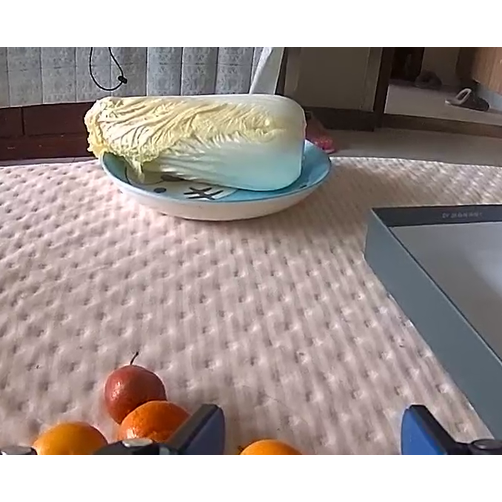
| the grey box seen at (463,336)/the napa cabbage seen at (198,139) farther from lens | the napa cabbage |
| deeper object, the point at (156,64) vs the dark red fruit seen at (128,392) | the point at (156,64) |
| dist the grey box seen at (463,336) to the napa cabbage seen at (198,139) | 0.27 m |
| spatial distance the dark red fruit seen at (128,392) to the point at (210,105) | 0.29 m |
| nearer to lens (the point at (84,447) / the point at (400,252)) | the point at (84,447) |
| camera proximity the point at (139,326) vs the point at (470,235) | the point at (139,326) |
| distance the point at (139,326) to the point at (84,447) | 0.12 m |
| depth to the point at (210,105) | 0.46 m |
